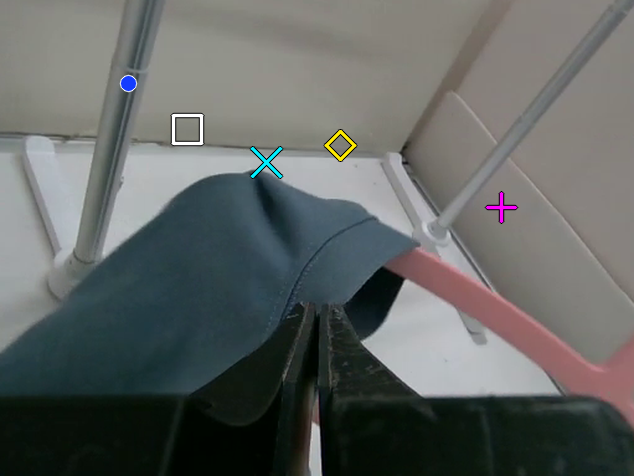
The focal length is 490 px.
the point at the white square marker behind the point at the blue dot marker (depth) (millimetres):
360
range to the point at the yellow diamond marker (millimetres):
881
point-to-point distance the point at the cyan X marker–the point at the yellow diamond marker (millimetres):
182
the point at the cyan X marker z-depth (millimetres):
754
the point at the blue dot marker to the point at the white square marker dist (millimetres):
366
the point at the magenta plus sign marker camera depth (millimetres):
828
